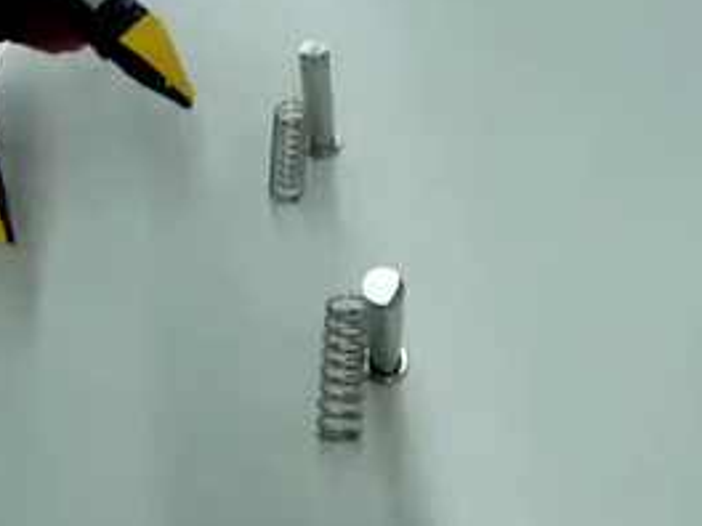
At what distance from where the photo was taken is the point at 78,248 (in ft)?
0.80

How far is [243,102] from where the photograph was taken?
281 millimetres

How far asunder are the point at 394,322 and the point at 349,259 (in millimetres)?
68

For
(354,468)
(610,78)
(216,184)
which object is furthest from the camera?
(610,78)

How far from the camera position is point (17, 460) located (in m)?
0.19

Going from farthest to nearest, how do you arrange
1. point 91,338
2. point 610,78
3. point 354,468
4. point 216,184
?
point 610,78 > point 216,184 > point 91,338 > point 354,468

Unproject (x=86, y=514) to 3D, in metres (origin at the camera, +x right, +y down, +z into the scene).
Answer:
(-0.105, 0.087, 0.181)

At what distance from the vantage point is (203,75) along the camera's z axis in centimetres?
29.7

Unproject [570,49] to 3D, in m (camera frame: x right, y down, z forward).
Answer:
(0.120, -0.132, 0.298)

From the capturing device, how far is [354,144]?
260mm

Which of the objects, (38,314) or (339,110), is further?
(339,110)

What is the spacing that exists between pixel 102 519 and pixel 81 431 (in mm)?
36

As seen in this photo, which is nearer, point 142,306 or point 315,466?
point 315,466

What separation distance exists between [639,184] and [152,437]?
239 millimetres

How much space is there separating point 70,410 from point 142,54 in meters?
0.15

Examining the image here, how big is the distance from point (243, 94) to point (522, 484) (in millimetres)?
231

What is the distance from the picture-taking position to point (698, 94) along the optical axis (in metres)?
0.28

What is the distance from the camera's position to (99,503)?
7.18 inches

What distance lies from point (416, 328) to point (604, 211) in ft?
0.34

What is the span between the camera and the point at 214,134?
0.27m

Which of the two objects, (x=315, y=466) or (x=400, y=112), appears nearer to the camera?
(x=315, y=466)

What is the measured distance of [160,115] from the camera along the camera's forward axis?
28.3 centimetres

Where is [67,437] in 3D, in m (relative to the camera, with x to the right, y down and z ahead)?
(-0.116, 0.061, 0.197)
